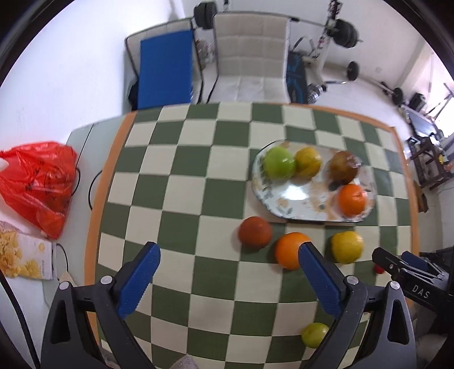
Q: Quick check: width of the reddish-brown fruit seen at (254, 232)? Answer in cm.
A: approx. 5.2 centimetres
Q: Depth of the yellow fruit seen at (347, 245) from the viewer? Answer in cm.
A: approx. 23.0 centimetres
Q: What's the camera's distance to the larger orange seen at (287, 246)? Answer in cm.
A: approx. 24.6 centimetres
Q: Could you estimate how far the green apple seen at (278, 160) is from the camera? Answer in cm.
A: approx. 27.6 centimetres
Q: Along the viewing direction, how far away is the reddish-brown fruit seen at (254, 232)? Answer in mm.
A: approx. 250 millimetres
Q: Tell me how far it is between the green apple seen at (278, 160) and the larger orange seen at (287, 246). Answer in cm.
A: approx. 13.8 centimetres
